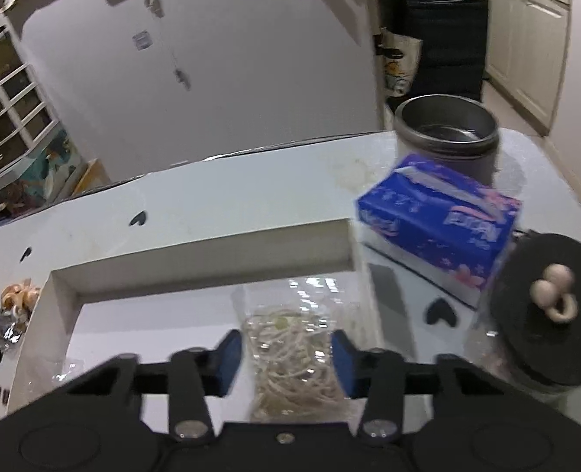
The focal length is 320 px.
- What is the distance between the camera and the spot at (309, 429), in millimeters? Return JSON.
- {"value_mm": 54}
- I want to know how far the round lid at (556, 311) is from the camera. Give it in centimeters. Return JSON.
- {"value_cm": 12.2}
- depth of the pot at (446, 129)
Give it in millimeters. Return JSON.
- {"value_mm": 323}
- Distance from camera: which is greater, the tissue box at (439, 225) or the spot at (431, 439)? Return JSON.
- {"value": "tissue box at (439, 225)"}
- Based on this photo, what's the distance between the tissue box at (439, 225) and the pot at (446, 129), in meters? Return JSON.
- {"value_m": 0.178}
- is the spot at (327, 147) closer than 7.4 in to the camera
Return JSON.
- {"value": false}
